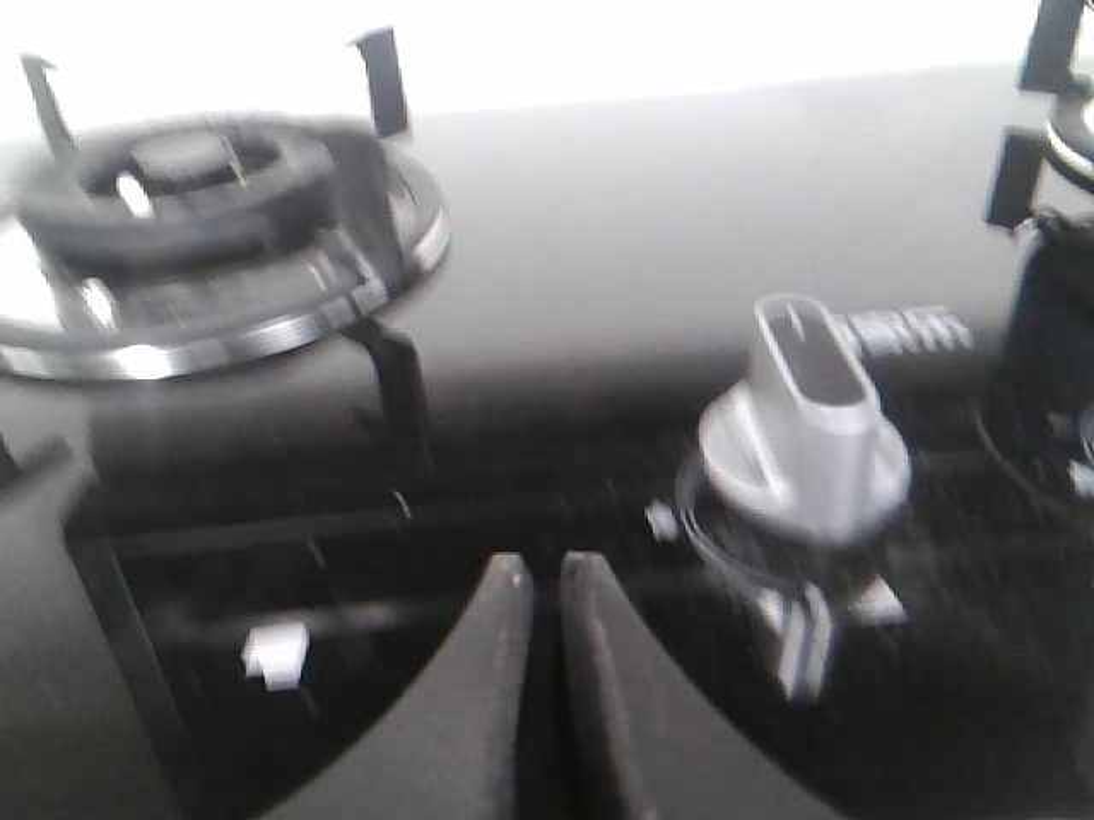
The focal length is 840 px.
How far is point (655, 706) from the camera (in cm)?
7.7
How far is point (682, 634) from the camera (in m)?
0.17
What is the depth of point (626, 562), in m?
0.19
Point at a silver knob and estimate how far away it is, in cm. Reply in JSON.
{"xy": [804, 453], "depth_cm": 16.8}
